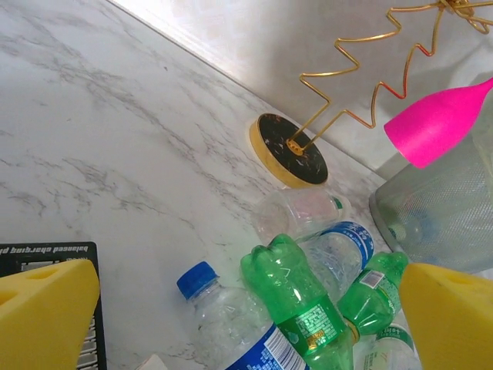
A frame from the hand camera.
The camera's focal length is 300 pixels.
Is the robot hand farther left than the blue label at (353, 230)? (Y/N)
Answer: Y
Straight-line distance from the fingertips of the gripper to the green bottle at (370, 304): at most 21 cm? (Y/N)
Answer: N
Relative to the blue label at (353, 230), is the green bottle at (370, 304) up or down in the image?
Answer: down
